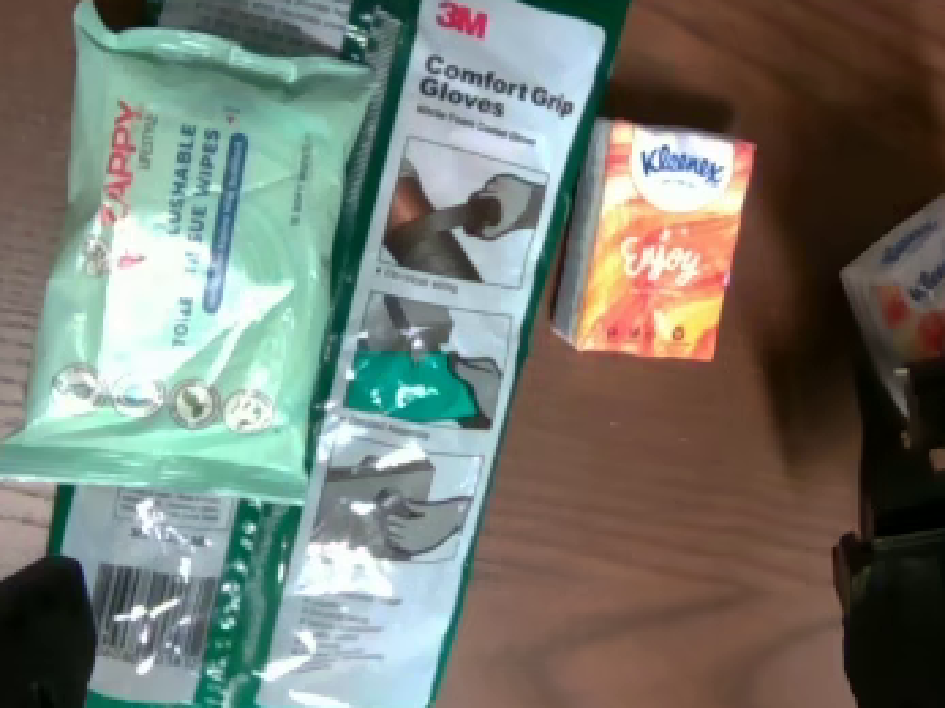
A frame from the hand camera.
> After a vertical flip of this frame, where would the light green wipes pack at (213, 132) appear: right or left?
left
> If one arm comes in from the left edge of the photo and another from the right, which arm is nearer to the light green wipes pack, right or left?
left
